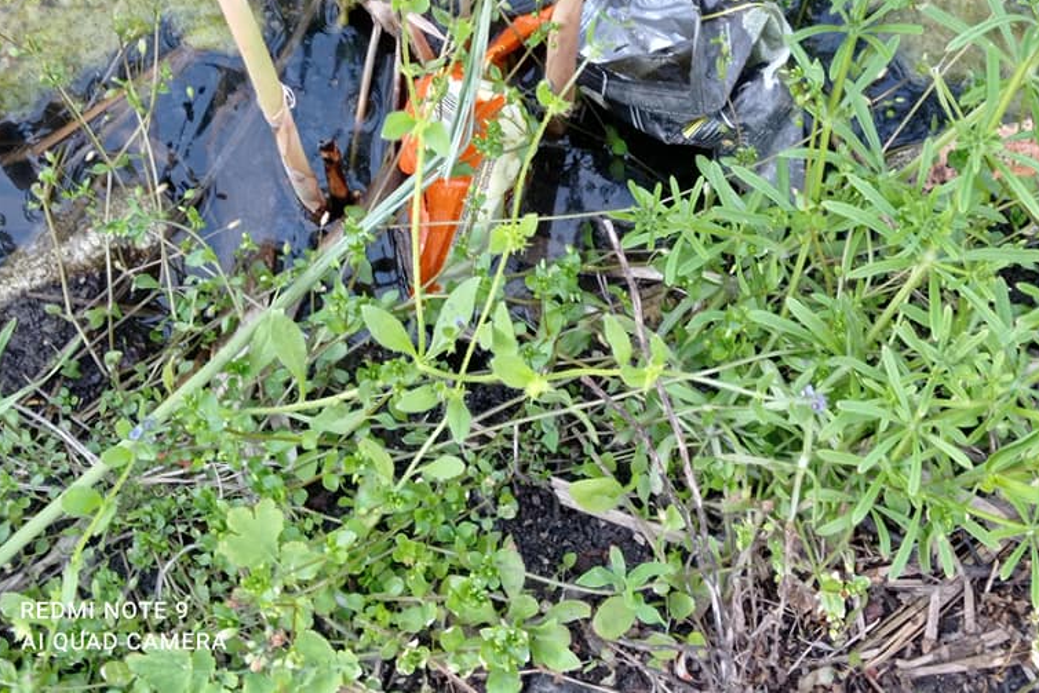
[INFO] the crumpled plastic bag at <691, 61> camera distance: 0.674m.
[INFO] estimated 3D distance, the orange plastic debris at <458, 186> to the crumpled plastic bag at <691, 61>: 0.117m.
